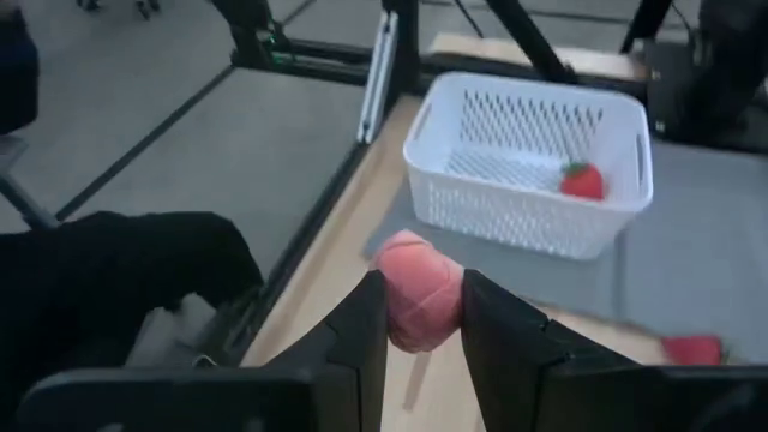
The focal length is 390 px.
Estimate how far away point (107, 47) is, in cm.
238.5
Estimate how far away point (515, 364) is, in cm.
6.7
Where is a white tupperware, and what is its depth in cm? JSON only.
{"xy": [528, 162], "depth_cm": 42.4}
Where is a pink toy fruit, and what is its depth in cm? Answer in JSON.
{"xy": [419, 292], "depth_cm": 9.6}
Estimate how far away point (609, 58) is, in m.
0.552
